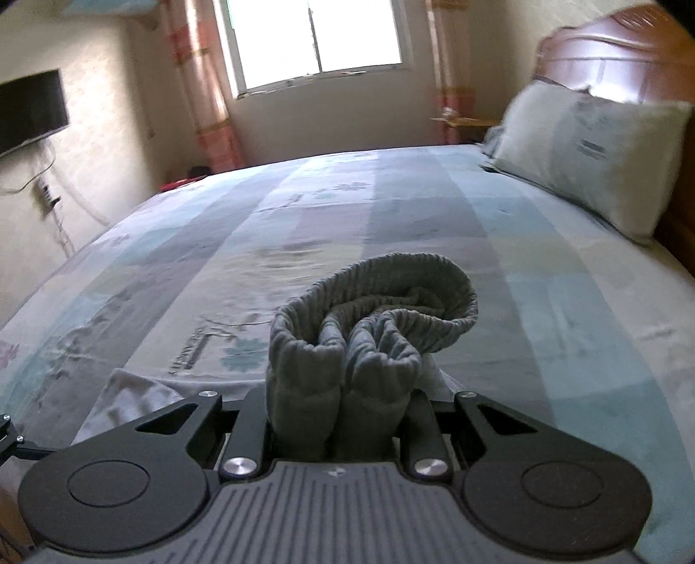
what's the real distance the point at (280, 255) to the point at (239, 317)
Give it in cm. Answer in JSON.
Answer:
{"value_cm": 18.1}
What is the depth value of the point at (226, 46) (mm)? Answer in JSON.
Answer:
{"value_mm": 1861}
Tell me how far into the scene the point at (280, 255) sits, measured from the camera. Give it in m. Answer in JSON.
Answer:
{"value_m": 0.616}
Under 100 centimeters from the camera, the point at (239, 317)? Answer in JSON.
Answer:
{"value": true}
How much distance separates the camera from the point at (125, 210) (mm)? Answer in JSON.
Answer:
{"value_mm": 1865}
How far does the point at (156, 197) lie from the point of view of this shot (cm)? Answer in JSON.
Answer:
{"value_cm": 145.5}
